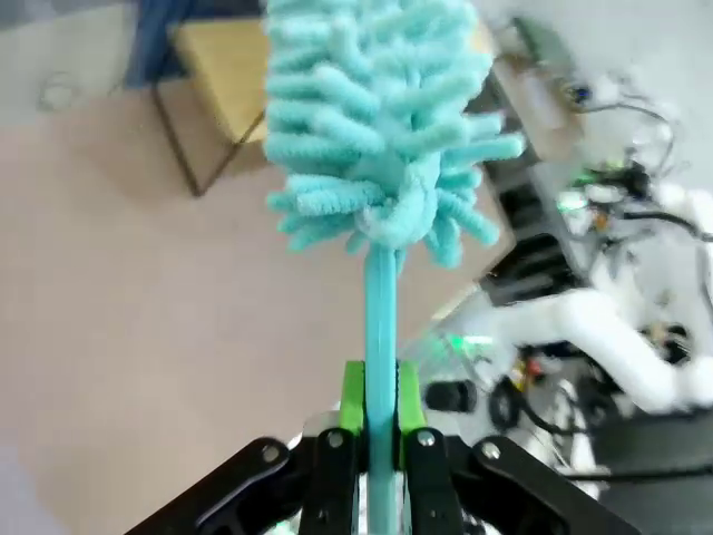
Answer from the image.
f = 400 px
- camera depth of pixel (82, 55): 46.8 inches
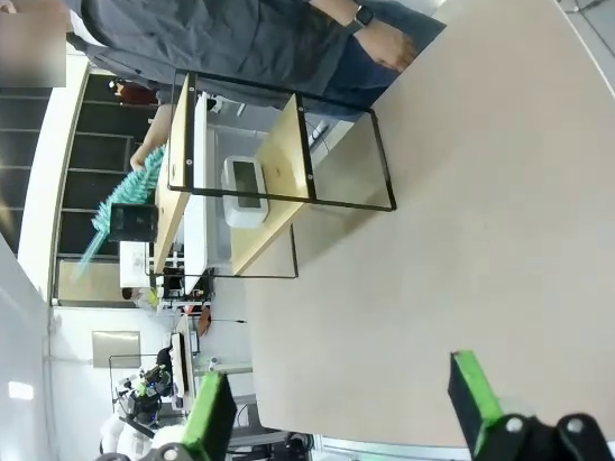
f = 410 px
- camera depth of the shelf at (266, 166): 28.2 inches
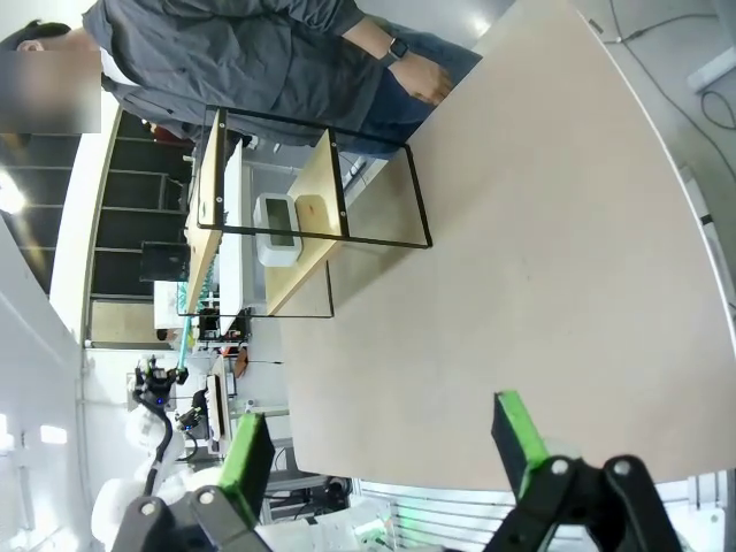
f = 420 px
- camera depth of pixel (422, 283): 28.9 inches
